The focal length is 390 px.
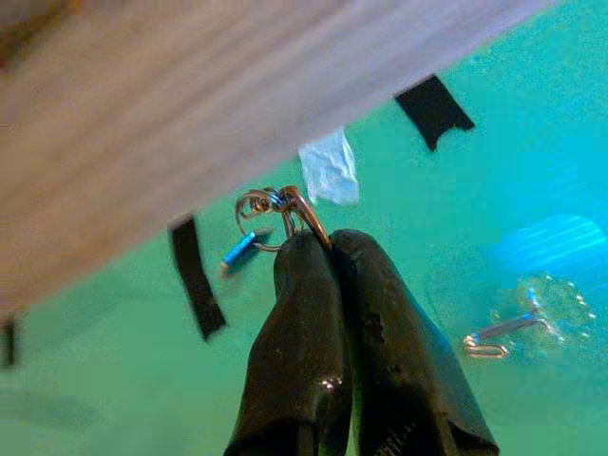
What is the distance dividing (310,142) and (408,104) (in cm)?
4.9

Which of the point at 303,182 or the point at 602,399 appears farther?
the point at 303,182

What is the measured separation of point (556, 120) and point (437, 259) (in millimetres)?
68

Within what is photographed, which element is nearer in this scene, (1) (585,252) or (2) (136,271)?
(1) (585,252)

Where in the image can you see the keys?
(271, 208)

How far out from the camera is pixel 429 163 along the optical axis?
0.160 metres

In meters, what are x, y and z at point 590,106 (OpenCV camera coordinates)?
(0.104, -0.043, 0.138)

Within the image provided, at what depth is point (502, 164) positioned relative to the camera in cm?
14.8

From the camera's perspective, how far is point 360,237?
0.281ft

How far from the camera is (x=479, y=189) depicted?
0.150 m

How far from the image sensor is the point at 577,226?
13.3 cm

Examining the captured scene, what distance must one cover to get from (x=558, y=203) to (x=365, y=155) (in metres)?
0.078

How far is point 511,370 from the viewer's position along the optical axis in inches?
5.31

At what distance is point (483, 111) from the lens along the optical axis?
0.154 m

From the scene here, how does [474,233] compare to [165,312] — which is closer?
[474,233]

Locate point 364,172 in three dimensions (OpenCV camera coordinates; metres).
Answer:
(0.027, -0.024, 0.173)

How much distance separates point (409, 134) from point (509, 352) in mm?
95

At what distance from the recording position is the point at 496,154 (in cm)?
14.9
